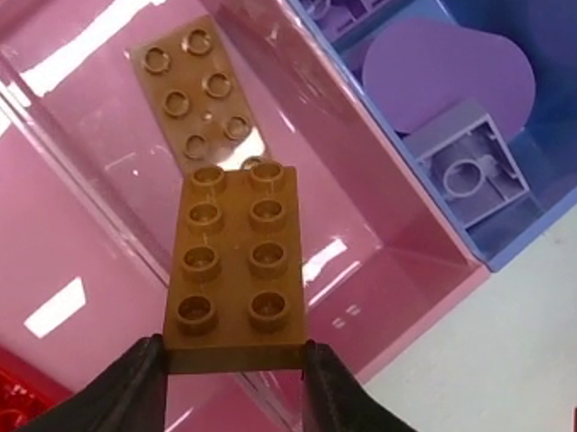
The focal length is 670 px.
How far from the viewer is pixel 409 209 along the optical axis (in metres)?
0.212

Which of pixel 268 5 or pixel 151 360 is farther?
pixel 268 5

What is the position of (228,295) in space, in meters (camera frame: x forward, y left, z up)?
(0.152, 0.014, -0.018)

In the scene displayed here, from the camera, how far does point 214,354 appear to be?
142mm

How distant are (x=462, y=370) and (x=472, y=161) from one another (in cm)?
10.3

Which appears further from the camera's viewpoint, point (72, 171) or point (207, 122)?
point (207, 122)

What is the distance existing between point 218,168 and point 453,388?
15.6cm

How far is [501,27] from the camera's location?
0.812 ft

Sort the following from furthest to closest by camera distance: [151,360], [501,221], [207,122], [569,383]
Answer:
1. [569,383]
2. [207,122]
3. [501,221]
4. [151,360]

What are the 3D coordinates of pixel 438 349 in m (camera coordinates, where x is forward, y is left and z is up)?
(0.275, -0.062, -0.056)

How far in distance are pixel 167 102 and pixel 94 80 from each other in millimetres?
28

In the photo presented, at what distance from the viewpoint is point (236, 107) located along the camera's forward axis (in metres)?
0.241

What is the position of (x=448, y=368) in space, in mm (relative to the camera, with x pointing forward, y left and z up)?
(277, -67, -64)

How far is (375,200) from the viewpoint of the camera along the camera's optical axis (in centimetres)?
23.7

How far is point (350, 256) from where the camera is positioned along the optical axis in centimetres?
26.3

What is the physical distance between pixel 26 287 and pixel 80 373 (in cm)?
3.8

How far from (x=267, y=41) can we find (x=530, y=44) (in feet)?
0.309

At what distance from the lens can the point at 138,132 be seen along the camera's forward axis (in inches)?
9.58

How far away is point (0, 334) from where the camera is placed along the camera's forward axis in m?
0.236

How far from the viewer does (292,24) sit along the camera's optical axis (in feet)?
0.611

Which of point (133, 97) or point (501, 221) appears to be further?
point (133, 97)

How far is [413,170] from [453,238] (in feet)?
0.078

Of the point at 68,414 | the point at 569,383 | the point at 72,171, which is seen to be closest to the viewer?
the point at 68,414
